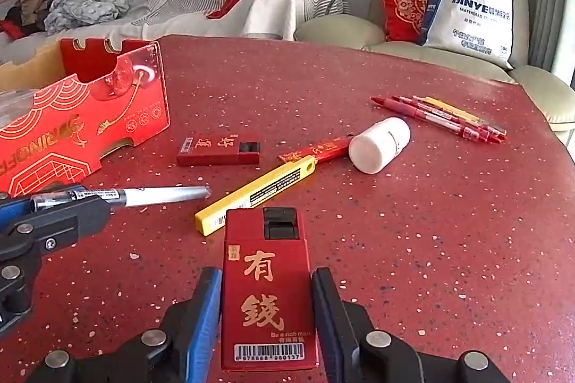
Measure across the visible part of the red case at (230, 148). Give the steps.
Real size ≈ 6.7 cm
Edge pixels: (179, 150), (260, 148)
Apparent size = √((260 − 179)² + (150 − 148)²) = 81 px
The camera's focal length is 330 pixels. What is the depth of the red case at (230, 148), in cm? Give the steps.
Depth = focal length × real size / apparent size = 330 × 6.7 / 81 = 27.3 cm
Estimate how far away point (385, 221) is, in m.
0.213
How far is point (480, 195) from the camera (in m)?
0.232
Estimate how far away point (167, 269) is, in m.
0.186
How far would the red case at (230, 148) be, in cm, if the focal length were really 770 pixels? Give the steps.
Depth = focal length × real size / apparent size = 770 × 6.7 / 81 = 63.7 cm
